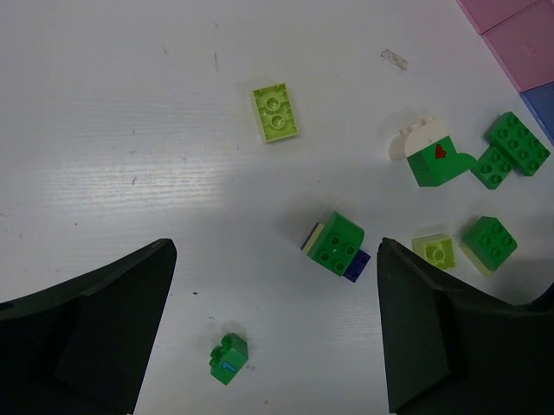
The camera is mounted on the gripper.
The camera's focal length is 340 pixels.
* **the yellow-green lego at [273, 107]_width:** 1.2 inches.
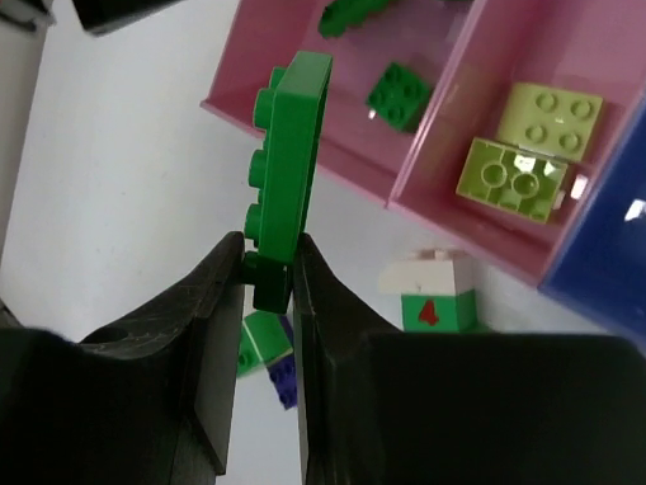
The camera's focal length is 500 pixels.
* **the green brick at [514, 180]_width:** 1.2 inches.
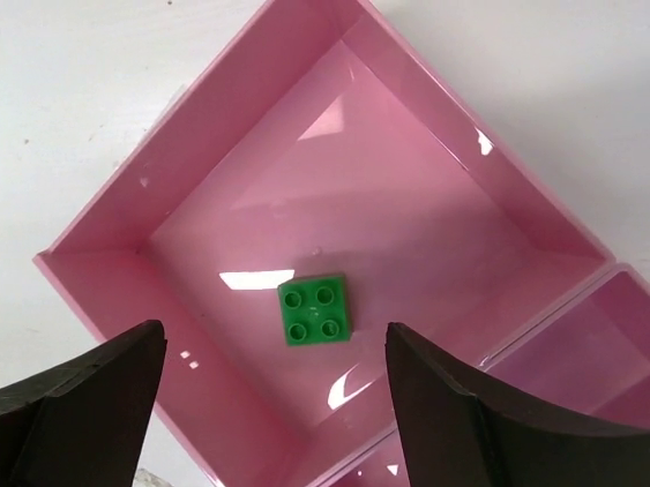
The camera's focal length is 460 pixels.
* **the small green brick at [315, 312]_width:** 1.2 inches.
